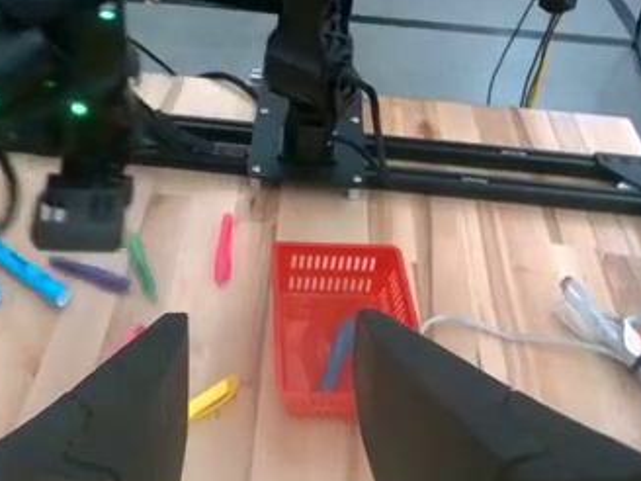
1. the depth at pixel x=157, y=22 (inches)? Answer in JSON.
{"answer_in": 96.8}
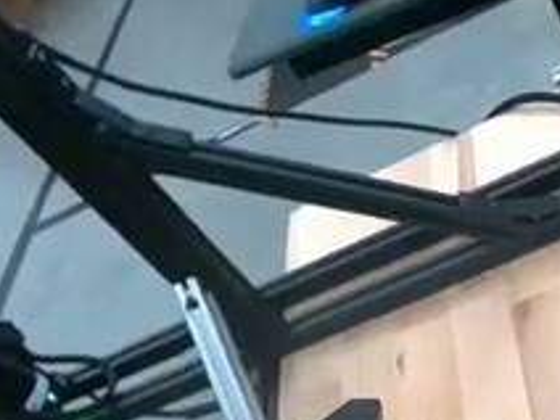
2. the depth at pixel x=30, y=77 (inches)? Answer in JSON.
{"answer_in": 22.1}
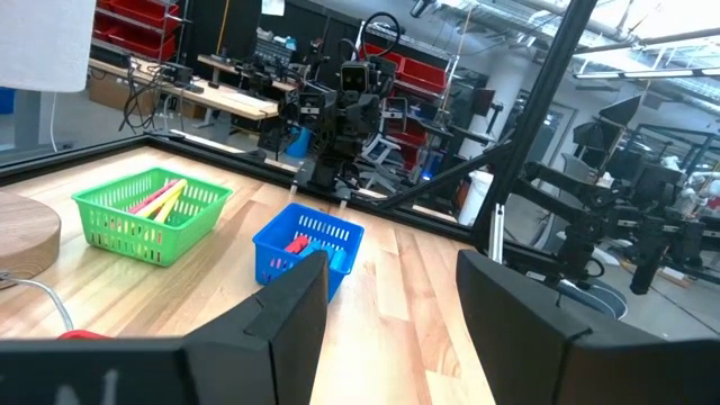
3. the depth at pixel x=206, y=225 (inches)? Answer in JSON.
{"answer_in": 18.3}
